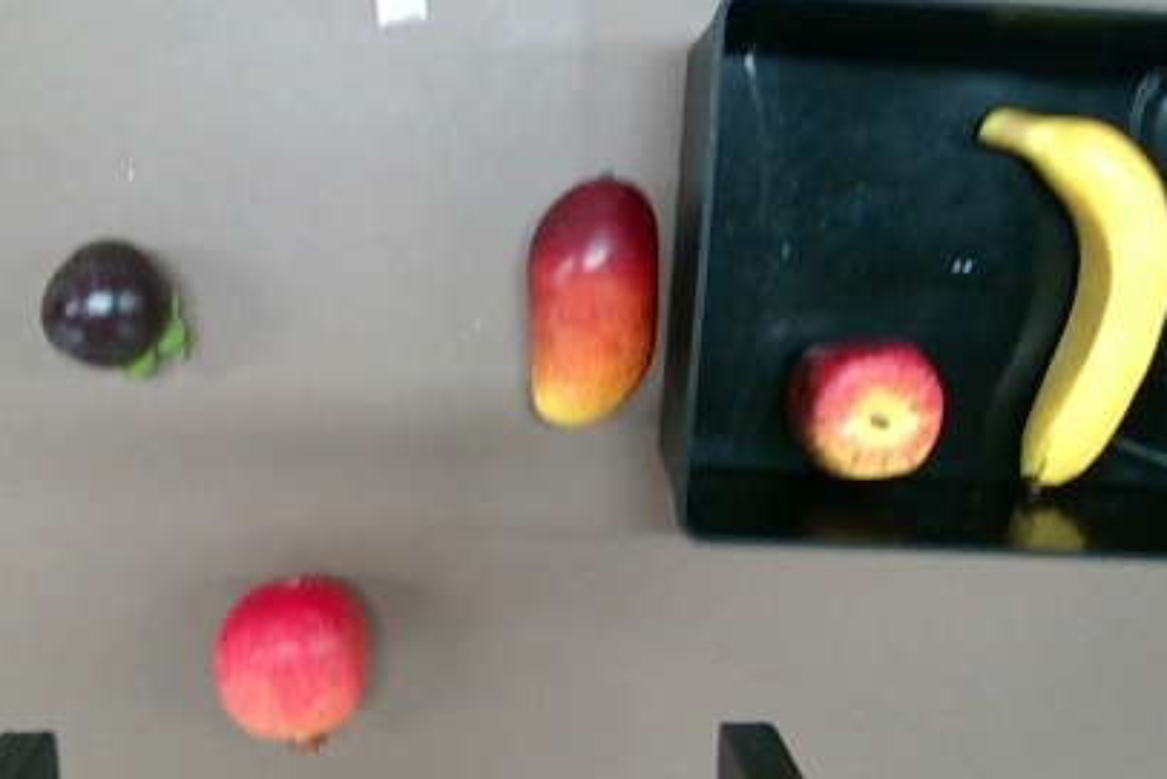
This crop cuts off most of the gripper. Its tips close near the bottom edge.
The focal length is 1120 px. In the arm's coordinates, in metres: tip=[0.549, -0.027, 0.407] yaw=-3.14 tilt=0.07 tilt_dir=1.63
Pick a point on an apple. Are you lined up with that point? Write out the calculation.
Apple: pixel (863, 398)
Going straight down, the gripper lands at: (443, 328)
Offset right in the picture ≈ 0.198 m
Offset up in the picture ≈ -0.027 m
Picture right, in the arm's axes = (cos(yaw), sin(yaw)) = (cos(-3.14), sin(-3.14)) = (-1.000, -0.002)
Picture up, in the arm's axes = (-sin(yaw), cos(yaw)) = (0.002, -1.000)
Move = offset right × picture right + offset up × picture up = 0.198 × (-1.000, -0.002) + (-0.027) × (0.002, -1.000) = (-0.198, 0.027) m
Target = tip + move = (0.549, -0.027) + (-0.198, 0.027) = (0.351, 0.000) m
Distance to move = √((-0.198)² + 0.027²) = 0.200 m
Lined up (within 0.02 m)? 0.200 ≥ 0.02, so no
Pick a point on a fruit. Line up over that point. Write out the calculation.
Fruit: pixel (593, 254)
Going straight down, the gripper lands at: (443, 328)
Offset right in the picture ≈ 0.071 m
Offset up in the picture ≈ 0.042 m
Picture right, in the arm's axes = (cos(yaw), sin(yaw)) = (cos(-3.14), sin(-3.14)) = (-1.000, -0.002)
Picture up, in the arm's axes = (-sin(yaw), cos(yaw)) = (0.002, -1.000)
Move = offset right × picture right + offset up × picture up = 0.071 × (-1.000, -0.002) + 0.042 × (0.002, -1.000) = (-0.071, -0.042) m
Target = tip + move = (0.549, -0.027) + (-0.071, -0.042) = (0.478, -0.069) m
Distance to move = √((-0.071)² + (-0.042)²) = 0.082 m
Lined up to begin with (within 0.02 m)? 0.082 ≥ 0.02, so no
